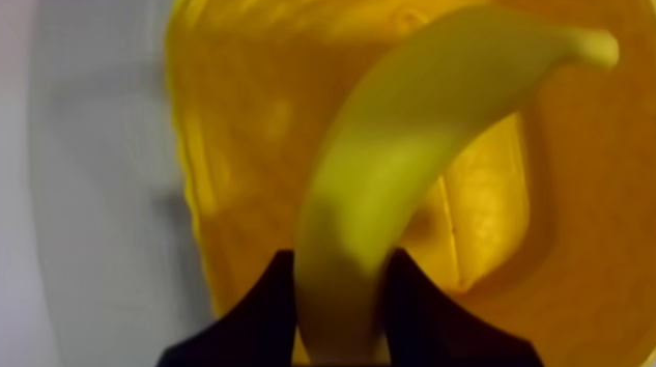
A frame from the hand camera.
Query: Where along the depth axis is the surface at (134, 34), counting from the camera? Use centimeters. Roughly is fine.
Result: Maybe 28 cm.
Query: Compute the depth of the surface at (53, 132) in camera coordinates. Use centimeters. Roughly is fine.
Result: About 31 cm from the camera.
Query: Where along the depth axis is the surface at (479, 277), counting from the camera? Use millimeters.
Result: Approximately 236 mm.
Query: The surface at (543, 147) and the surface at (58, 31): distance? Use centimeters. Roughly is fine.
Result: Straight line: 42 cm.
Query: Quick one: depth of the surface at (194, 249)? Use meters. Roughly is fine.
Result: The depth is 0.28 m.
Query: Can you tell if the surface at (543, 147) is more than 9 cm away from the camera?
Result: Yes.
